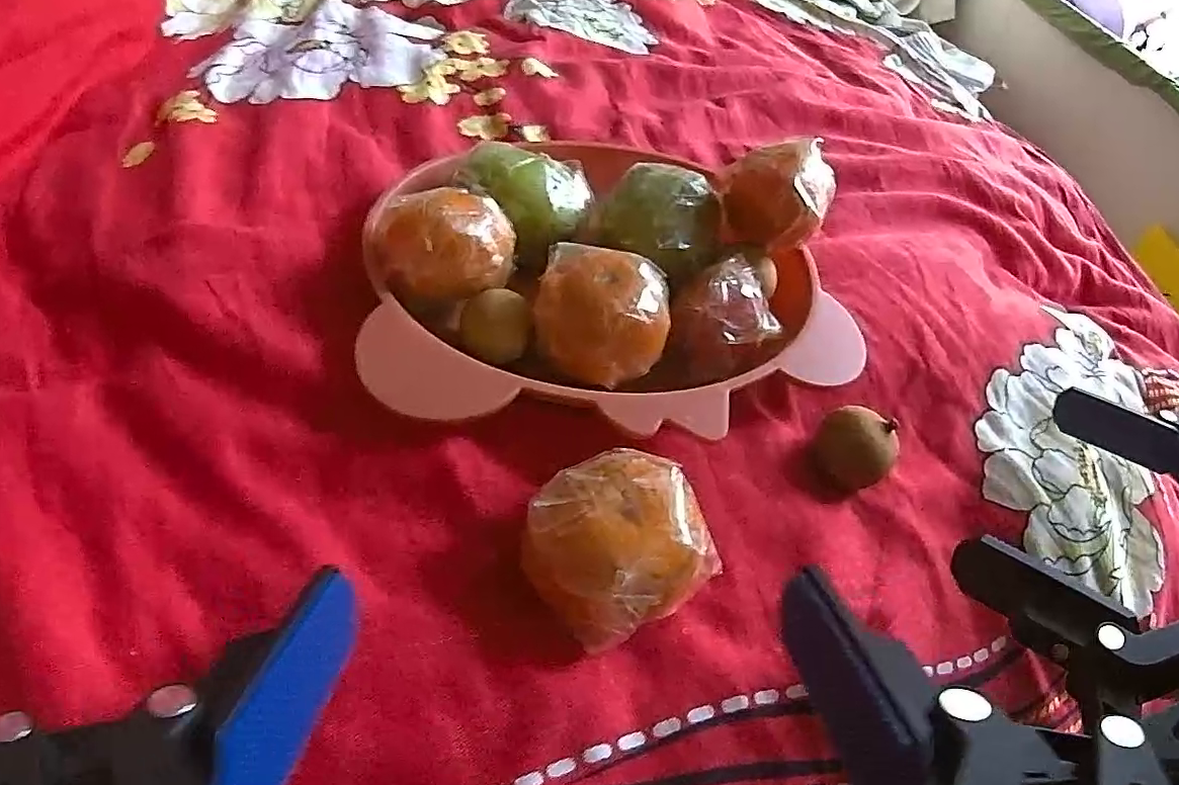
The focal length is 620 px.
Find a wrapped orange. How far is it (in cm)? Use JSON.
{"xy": [615, 545], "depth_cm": 13.0}
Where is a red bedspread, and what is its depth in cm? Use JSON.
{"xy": [62, 376], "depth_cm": 15.1}
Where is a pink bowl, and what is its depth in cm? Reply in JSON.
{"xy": [423, 368], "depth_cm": 15.9}
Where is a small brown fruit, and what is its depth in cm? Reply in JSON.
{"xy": [857, 449], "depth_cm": 17.2}
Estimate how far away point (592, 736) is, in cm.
12.6
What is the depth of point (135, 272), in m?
0.166
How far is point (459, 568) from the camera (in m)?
0.144
